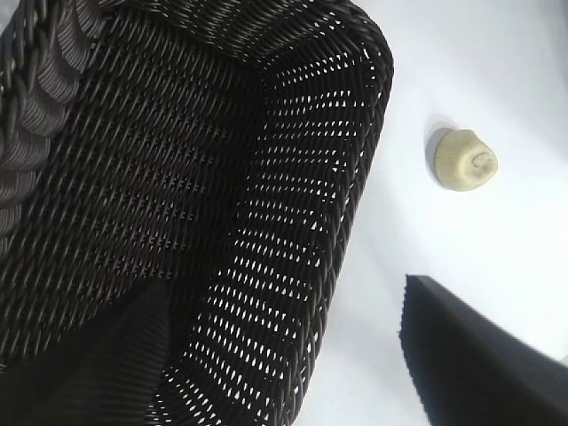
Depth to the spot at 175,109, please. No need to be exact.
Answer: It's roughly 12 in from the lens.
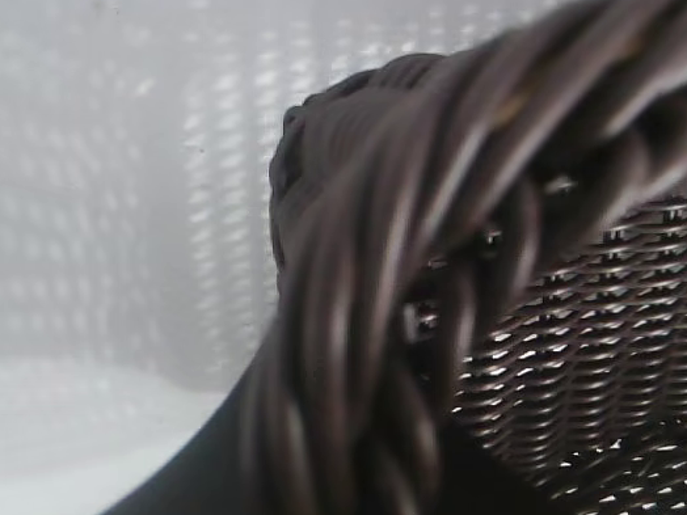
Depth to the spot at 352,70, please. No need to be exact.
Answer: It's roughly 7 in from the lens.
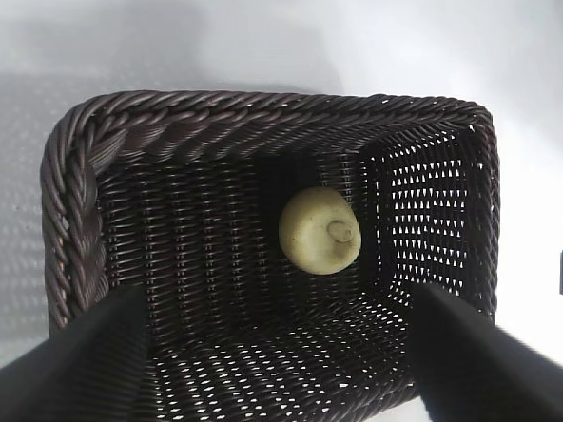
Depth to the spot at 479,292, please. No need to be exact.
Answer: It's roughly 13 in from the lens.
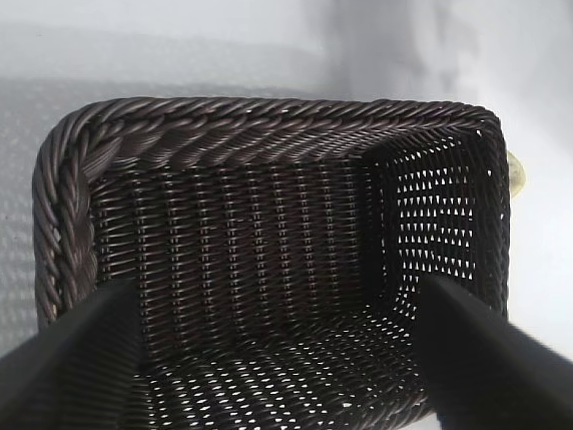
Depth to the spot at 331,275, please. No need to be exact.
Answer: It's roughly 15 in from the lens.
